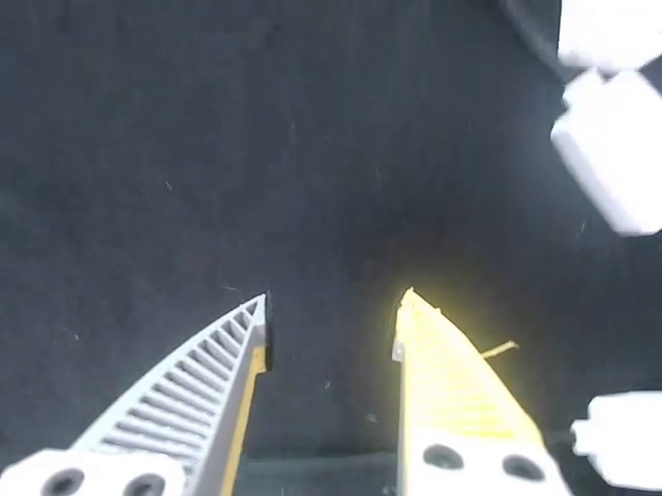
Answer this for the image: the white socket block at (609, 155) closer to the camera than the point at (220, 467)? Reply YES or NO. NO
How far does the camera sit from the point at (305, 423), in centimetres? Roughly 17.9 centimetres from the viewpoint.
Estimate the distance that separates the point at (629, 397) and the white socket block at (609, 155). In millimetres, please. It's about 93 millimetres.
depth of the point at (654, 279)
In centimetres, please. It's 17.7 centimetres away.
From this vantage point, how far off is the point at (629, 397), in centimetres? About 17.8 centimetres.
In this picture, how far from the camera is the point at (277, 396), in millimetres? Depth: 178 millimetres.
